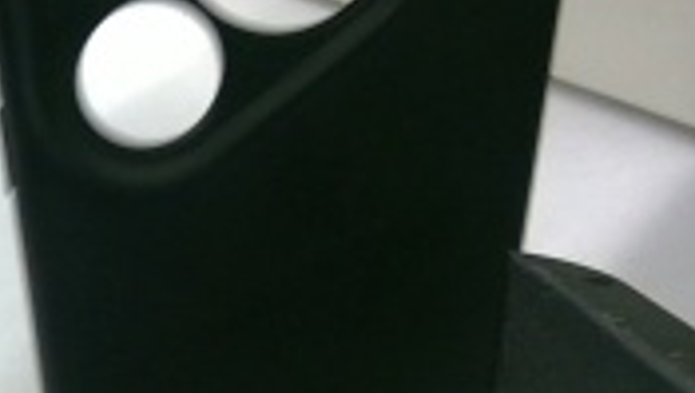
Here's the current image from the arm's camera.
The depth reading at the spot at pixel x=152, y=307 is 4.6 in.
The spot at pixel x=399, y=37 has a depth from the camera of 4.8 in.
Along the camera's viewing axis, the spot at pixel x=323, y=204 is 4.9 in out.
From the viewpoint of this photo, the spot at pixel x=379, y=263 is 5.2 in away.
